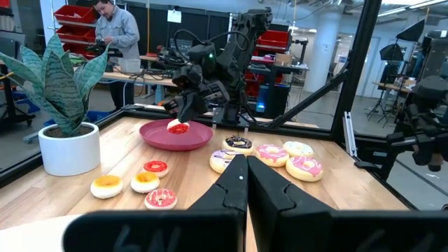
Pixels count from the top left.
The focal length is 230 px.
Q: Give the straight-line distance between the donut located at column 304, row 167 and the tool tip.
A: 42 cm
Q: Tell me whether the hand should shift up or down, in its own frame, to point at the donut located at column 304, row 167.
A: down
